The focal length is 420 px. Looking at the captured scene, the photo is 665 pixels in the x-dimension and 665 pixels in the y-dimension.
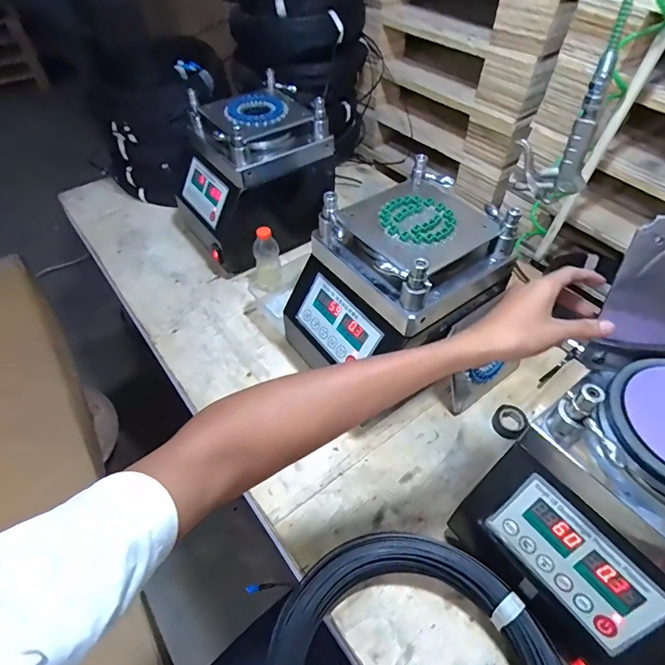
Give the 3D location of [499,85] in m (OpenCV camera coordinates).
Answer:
(0.375, -0.554, 0.945)

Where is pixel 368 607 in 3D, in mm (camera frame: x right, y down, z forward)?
(45, 345, 527)

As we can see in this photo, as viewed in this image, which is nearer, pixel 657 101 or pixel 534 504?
pixel 534 504

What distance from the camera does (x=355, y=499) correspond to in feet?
2.005

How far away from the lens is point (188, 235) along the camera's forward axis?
1003 mm

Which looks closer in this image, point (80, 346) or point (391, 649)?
point (391, 649)

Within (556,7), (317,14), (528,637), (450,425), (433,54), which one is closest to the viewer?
(528,637)

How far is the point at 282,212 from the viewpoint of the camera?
1048mm

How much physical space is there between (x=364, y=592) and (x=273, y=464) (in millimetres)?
310

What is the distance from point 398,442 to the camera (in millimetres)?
668

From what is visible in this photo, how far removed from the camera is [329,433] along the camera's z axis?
1.199ft

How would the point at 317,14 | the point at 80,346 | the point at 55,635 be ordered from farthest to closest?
the point at 80,346, the point at 317,14, the point at 55,635

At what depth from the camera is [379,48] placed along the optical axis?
1.155 m

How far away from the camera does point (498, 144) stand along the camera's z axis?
100.1 centimetres

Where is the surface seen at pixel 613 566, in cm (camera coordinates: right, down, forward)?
(26.7, 22.2, 39.9)

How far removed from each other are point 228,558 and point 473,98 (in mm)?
1388

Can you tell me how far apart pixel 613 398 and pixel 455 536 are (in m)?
0.292

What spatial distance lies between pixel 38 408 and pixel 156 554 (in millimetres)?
848

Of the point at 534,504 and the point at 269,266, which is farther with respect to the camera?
the point at 269,266

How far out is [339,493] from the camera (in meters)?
0.616

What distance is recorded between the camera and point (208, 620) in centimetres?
116.0

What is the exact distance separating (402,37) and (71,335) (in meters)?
1.430

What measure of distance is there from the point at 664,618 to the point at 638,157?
77.9 centimetres
